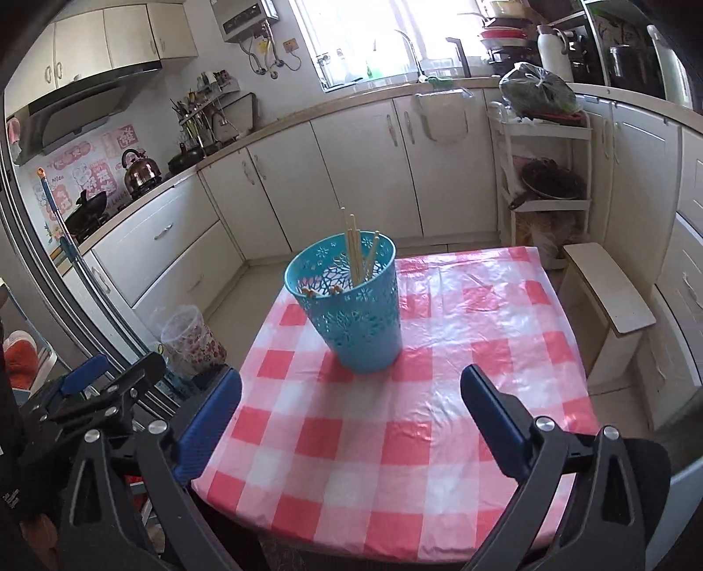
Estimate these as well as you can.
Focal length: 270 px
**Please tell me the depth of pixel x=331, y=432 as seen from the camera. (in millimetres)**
307 millimetres

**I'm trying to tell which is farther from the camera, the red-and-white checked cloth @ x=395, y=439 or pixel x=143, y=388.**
The red-and-white checked cloth @ x=395, y=439

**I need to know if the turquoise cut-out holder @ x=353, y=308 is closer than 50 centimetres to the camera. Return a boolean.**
True

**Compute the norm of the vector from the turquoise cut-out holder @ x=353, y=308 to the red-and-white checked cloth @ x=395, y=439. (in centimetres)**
16.3 centimetres

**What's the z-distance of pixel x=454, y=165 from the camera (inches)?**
38.6 inches

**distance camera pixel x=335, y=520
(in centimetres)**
21.2 centimetres

